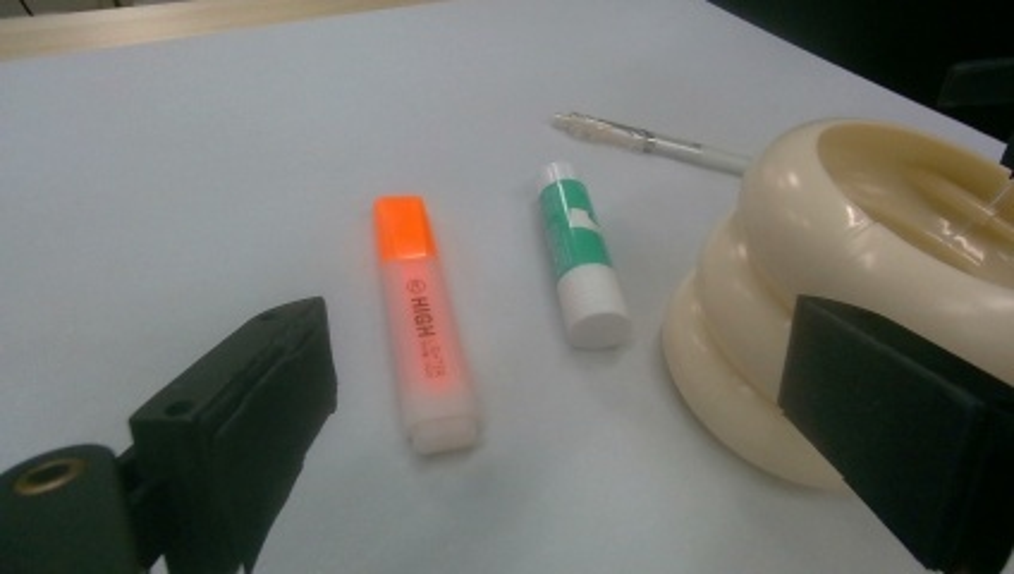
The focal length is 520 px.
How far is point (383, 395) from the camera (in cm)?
18.7
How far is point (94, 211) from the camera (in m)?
0.22
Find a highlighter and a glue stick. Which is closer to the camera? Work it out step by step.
Highlighter: pixel (438, 400), depth ≈ 17.4 cm
Glue stick: pixel (596, 319), depth ≈ 20.2 cm
Comparison: 17.4 < 20.2
Answer: highlighter
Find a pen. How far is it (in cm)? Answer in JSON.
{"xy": [589, 127], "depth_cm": 32.0}
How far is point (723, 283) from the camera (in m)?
0.17
